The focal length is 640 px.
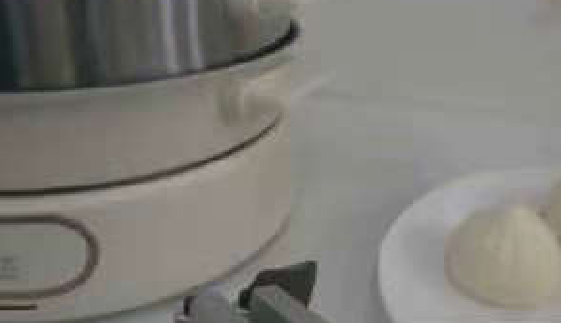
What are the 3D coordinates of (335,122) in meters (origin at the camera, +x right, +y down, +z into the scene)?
(0.062, -0.044, 0.712)

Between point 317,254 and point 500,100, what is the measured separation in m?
0.351

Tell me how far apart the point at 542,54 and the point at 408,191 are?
0.853 ft

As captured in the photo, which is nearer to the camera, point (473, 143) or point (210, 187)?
point (210, 187)

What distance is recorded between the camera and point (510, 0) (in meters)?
0.660

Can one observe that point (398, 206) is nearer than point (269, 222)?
No

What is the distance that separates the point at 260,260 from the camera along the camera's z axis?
0.472 metres

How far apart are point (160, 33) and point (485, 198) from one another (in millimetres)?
278

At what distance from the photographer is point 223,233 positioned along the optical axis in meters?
0.425

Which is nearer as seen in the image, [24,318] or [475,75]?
[24,318]

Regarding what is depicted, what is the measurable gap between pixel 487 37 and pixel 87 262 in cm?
48.5

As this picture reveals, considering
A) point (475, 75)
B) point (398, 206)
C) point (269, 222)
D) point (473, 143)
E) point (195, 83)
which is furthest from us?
point (475, 75)

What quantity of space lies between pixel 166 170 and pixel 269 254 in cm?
12.5

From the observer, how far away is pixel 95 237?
38.8 centimetres

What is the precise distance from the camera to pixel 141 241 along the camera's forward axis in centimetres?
39.6

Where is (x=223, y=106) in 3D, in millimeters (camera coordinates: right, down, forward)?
(-32, -33, 390)

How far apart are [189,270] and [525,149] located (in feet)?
1.221

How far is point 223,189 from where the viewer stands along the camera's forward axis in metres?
0.414

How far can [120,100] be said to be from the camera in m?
0.358

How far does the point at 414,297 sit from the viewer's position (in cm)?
38.5

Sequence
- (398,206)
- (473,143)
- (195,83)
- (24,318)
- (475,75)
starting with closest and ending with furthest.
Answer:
(195,83) → (24,318) → (398,206) → (473,143) → (475,75)

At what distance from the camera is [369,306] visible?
41.4 centimetres

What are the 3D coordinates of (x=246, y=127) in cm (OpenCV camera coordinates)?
(-1.9, -2.2, 41.7)
